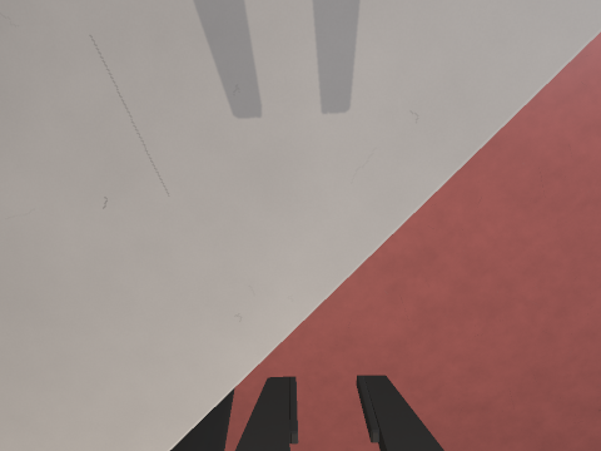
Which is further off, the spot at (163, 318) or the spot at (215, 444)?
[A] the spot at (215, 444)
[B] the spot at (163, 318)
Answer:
[A] the spot at (215, 444)
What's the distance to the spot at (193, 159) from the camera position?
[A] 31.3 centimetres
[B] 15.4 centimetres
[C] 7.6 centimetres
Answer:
[B] 15.4 centimetres
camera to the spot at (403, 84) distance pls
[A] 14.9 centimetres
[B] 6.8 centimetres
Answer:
[A] 14.9 centimetres
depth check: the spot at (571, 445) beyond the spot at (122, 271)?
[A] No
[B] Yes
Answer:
[B] Yes
